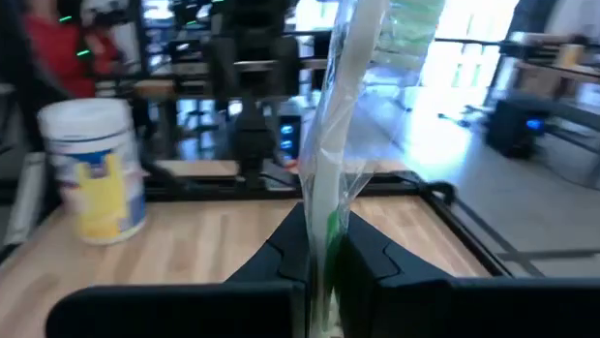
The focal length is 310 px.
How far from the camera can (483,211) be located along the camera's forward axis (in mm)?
2112

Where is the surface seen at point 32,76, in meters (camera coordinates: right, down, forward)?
(-0.413, -0.142, 0.473)

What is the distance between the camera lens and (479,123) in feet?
11.879

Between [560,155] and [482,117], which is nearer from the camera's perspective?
[560,155]

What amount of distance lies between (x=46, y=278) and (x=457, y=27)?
16.785ft

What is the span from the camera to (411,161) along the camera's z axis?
2707 mm

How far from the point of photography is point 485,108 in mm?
3788

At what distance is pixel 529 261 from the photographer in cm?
172.3

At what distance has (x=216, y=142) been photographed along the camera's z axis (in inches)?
103.55

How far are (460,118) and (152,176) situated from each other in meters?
3.968

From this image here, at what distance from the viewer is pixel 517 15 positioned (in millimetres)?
3381

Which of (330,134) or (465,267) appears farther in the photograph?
(465,267)

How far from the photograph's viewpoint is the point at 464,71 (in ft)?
14.846

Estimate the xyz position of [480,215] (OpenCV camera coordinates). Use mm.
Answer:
(1177, 303, 2076)

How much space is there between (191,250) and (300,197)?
0.240 m

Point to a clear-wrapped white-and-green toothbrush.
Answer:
[340,109]

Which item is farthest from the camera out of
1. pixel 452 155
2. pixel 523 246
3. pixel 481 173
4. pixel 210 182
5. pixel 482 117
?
pixel 482 117

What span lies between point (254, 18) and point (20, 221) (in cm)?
50.0
